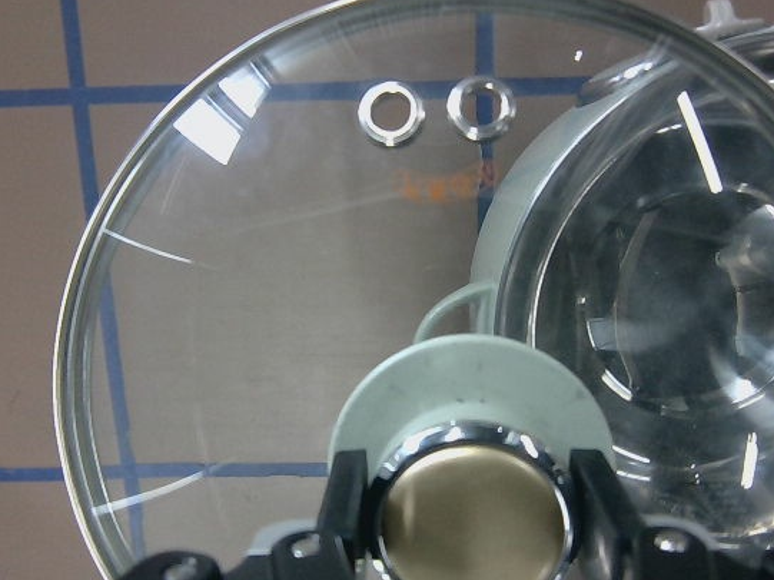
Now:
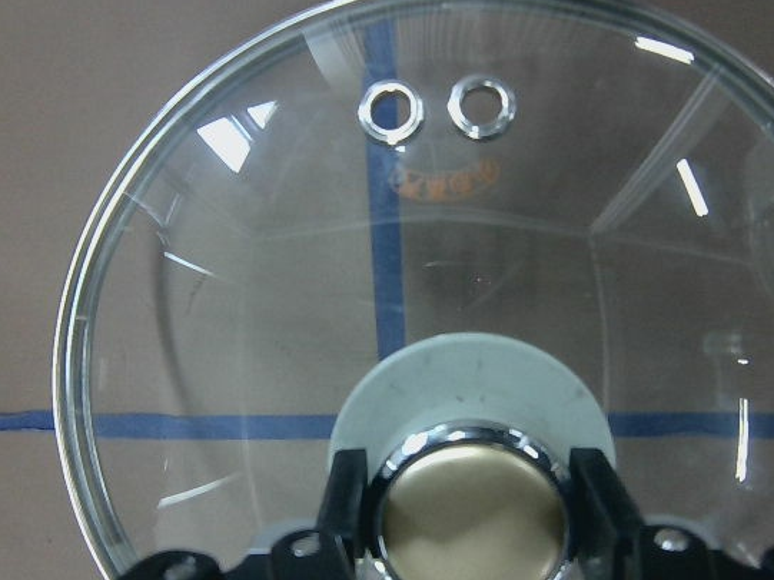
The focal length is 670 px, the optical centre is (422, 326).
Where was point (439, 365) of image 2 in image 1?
moved
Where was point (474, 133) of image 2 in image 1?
moved
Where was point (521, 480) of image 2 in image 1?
moved
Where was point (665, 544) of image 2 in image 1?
on the gripper
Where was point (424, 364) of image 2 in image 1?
moved
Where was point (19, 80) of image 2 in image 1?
out of view
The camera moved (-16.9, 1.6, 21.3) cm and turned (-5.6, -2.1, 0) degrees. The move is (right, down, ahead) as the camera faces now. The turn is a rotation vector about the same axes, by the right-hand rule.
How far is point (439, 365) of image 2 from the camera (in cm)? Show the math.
Same point in image 1: it moved, so can't triangulate
Depth ~ 15.7 cm
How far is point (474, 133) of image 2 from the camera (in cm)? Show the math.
Same point in image 1: it moved, so can't triangulate
Depth ~ 19.7 cm
